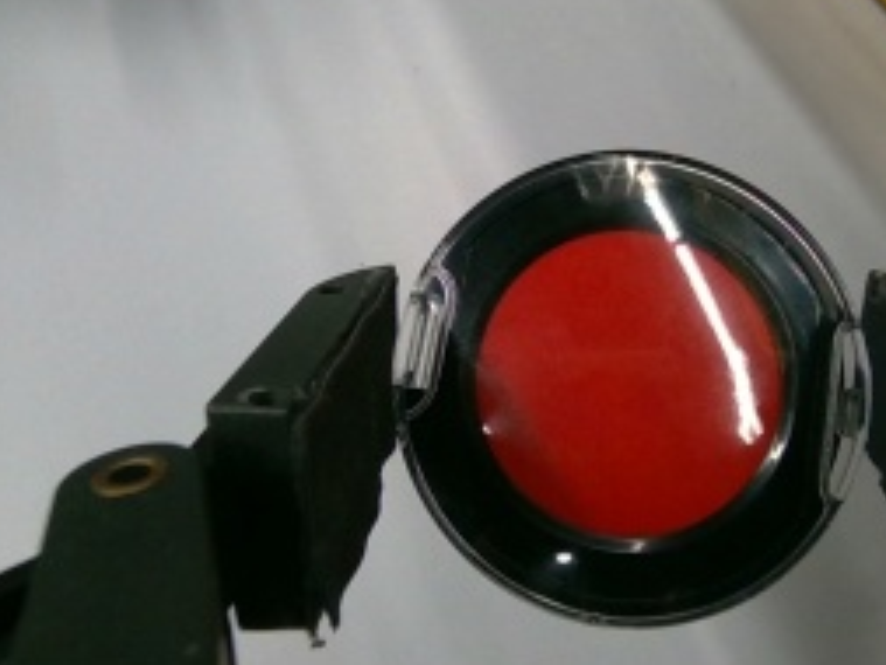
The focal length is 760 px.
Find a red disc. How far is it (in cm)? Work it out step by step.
Location: (628, 369)
Edge pixels: (628, 232), (628, 537)
Size in the image = 537 - 232 = 305 px
Real size: about 3.8 cm
Distance = focal length * real size / size in the image = 760 * 3.8 / 305 = 9.5 cm
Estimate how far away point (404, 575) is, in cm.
18.3
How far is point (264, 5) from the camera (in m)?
0.28
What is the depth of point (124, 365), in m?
0.22
